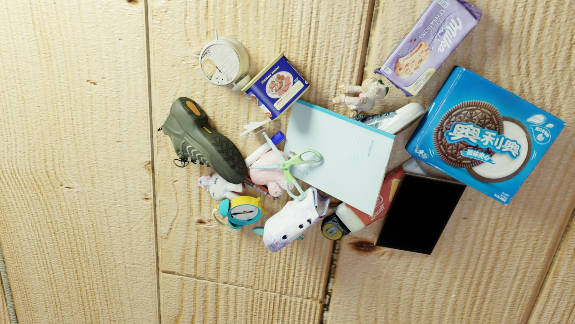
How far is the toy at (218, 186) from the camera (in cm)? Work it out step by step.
Edge pixels: (199, 177), (240, 195)
Actual size ≈ 10.9 cm
Apparent size = √((240 − 199)² + (195 − 177)²) = 45 px
Focal length ≈ 410 px
Depth = focal length × actual size ÷ apparent size = 410 × 10.9 ÷ 45 = 99.3 cm
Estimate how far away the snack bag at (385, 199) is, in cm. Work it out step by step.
Edge pixels: (342, 222), (424, 169)
Actual size ≈ 22.3 cm
Apparent size = √((424 − 342)² + (222 − 169)²) = 98 px
Depth = focal length × actual size ÷ apparent size = 410 × 22.3 ÷ 98 = 93.3 cm
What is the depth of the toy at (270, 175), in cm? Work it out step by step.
Edge pixels: (272, 150), (272, 196)
Actual size ≈ 10.7 cm
Apparent size = 196 − 150 = 46 px
Depth = focal length × actual size ÷ apparent size = 410 × 10.7 ÷ 46 = 95.4 cm
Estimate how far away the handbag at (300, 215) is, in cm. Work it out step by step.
Edge pixels: (268, 249), (329, 197)
Actual size ≈ 18.6 cm
Apparent size = √((329 − 268)² + (249 − 197)²) = 80 px
Depth = focal length × actual size ÷ apparent size = 410 × 18.6 ÷ 80 = 95.3 cm
